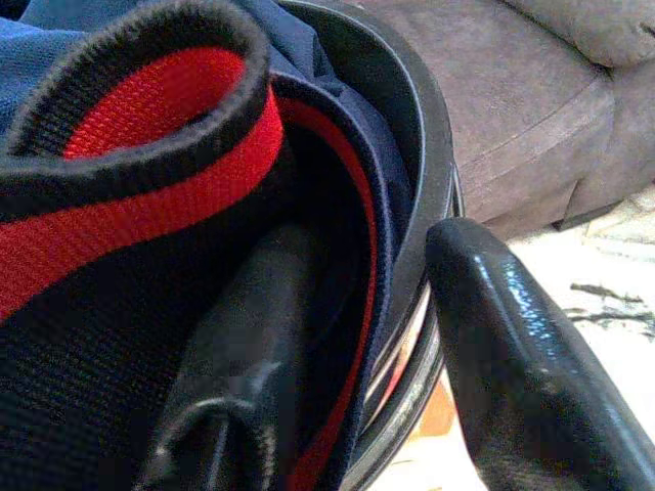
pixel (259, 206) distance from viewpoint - 76 millimeters
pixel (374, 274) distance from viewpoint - 87 millimeters
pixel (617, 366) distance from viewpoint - 726 millimeters
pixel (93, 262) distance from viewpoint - 63 millimeters
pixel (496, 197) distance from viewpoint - 626 millimeters
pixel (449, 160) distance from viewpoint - 126 millimeters
